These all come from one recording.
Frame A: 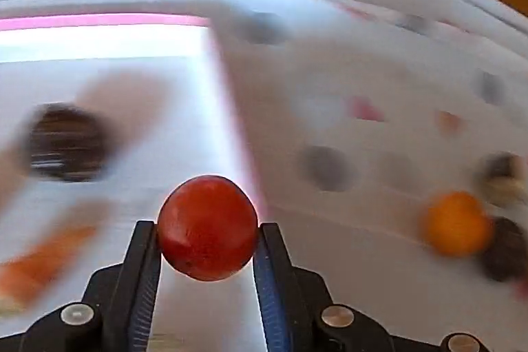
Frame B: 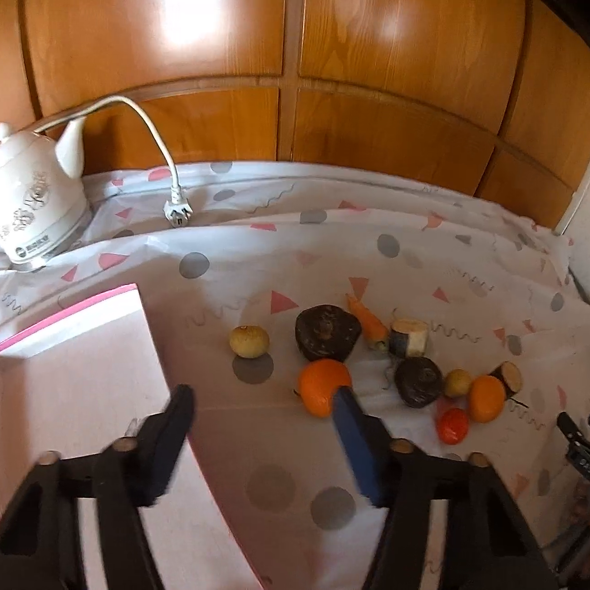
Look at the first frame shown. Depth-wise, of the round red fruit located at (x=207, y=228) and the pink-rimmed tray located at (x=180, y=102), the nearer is the round red fruit.
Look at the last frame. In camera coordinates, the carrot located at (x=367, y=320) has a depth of 22.1cm.
